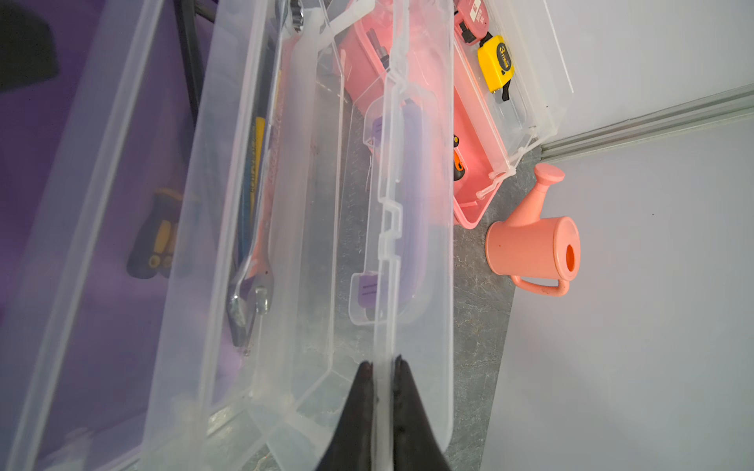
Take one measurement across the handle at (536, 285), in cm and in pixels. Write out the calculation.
True size: about 9.3 cm
Edge pixels: (514, 284), (568, 288)
Apparent size = sqrt((568 - 514)^2 + (288 - 284)^2) = 54 px
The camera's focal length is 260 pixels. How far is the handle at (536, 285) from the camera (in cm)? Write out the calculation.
Depth = focal length * true size / apparent size = 260 * 9.3 / 54 = 44.8 cm
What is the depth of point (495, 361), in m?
0.500
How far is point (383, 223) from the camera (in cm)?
10.1
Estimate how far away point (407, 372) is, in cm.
8.8
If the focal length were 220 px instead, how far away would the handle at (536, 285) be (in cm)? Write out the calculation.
Depth = focal length * true size / apparent size = 220 * 9.3 / 54 = 37.9 cm
